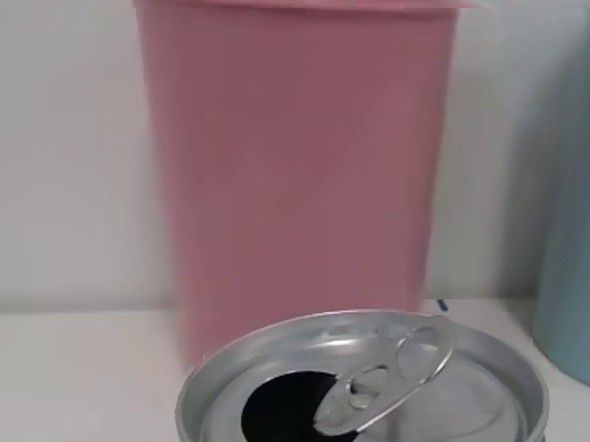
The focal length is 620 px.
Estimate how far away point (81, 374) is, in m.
0.398
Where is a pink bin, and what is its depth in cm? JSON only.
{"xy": [284, 151], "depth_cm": 27.9}
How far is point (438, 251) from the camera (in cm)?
49.5
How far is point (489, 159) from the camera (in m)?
0.463
